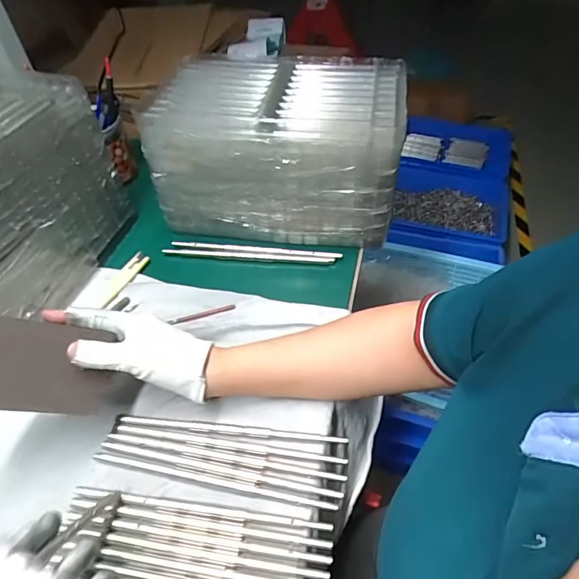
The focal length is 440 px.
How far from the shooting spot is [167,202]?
0.527m

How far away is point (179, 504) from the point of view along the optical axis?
36.0 cm

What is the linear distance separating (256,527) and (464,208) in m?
1.293

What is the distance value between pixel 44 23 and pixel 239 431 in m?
1.584

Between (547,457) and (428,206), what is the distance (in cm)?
135.2

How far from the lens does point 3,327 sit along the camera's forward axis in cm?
32.8

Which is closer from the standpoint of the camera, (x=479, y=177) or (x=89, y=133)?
(x=89, y=133)

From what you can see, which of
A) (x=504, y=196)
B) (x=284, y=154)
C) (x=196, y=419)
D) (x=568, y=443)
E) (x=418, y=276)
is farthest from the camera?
(x=504, y=196)

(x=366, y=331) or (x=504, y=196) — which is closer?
(x=366, y=331)

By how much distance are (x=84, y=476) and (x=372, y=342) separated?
0.902 feet

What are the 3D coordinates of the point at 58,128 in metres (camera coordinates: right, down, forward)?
(-0.230, -0.160, 0.440)

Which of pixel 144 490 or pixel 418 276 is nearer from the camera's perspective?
pixel 144 490

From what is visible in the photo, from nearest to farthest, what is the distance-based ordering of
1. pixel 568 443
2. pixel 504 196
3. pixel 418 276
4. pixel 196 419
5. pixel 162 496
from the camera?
pixel 568 443 → pixel 162 496 → pixel 196 419 → pixel 418 276 → pixel 504 196

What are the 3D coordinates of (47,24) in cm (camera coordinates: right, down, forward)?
(-76.9, -84.5, 140.6)

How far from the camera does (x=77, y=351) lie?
1.134 ft

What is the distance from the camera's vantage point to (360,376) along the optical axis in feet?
1.296

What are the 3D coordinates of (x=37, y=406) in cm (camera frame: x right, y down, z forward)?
(-19.4, 9.0, 33.9)

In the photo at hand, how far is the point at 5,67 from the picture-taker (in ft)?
1.584

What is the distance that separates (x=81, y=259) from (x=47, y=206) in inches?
3.22

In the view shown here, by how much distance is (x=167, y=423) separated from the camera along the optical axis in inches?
15.90

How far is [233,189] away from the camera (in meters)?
0.494

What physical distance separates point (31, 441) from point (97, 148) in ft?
1.007

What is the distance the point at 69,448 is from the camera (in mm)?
391
